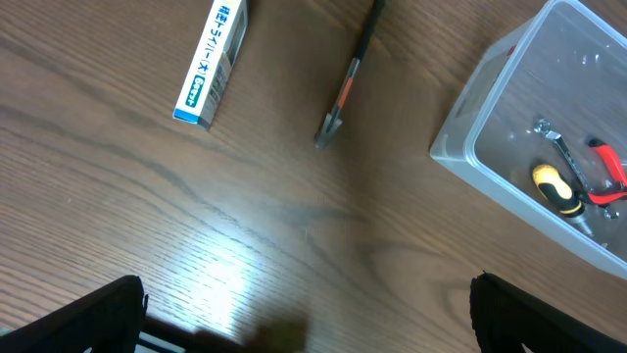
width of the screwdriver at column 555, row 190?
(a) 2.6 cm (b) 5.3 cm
a
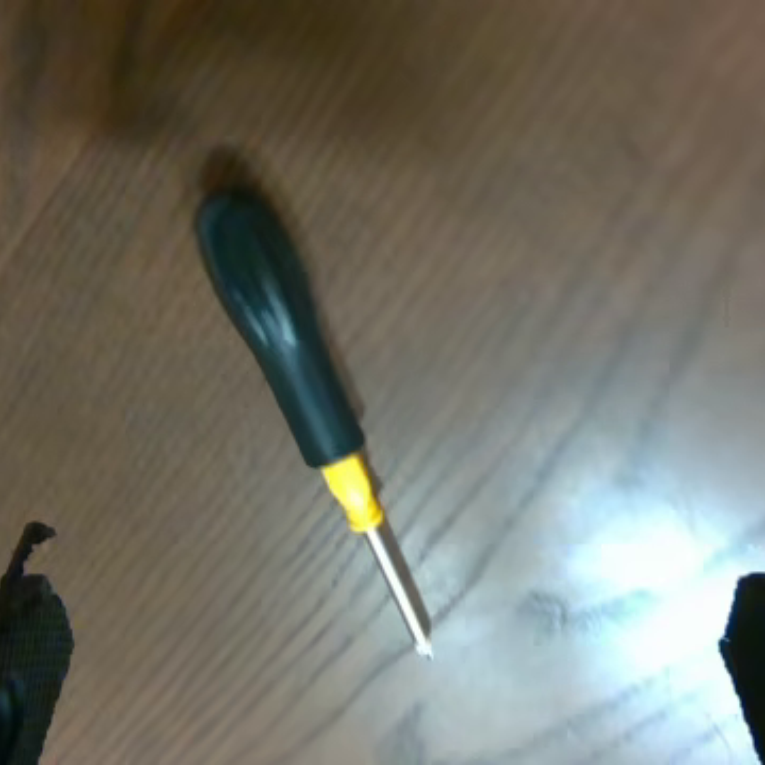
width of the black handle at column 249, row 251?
1.9 cm
